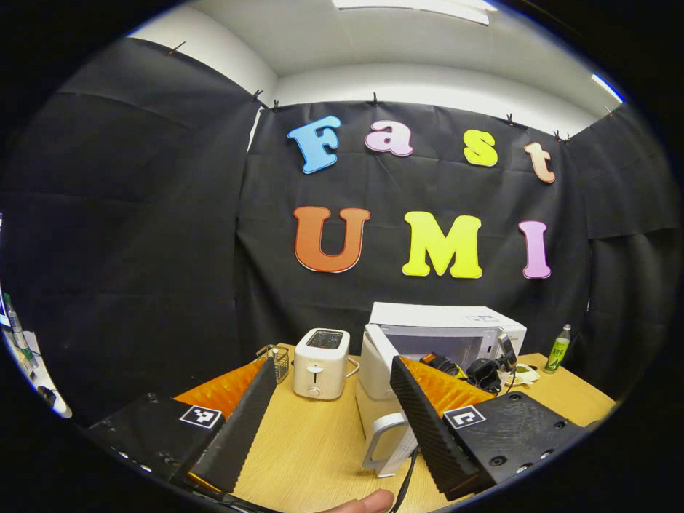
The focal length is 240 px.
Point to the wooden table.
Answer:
[315, 454]

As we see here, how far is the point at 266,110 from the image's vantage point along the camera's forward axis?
101.2 cm

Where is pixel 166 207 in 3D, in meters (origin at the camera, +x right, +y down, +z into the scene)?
(-0.630, -0.203, 0.644)

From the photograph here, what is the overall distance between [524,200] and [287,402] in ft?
4.108

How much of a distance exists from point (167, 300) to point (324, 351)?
61.3cm

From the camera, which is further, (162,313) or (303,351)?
(162,313)

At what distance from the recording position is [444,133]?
2.990 ft

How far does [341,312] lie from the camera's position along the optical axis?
0.896 m

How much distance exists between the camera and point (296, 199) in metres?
0.975

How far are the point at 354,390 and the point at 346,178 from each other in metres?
0.898

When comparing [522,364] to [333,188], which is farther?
[333,188]

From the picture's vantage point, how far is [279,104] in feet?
3.558

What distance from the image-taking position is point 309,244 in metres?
0.947

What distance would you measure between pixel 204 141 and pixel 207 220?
1.315 ft

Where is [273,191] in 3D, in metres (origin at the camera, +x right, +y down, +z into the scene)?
(-0.311, -0.339, 0.987)

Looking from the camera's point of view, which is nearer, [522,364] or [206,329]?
[522,364]

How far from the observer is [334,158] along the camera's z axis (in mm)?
972

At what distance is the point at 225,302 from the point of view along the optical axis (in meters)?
0.909
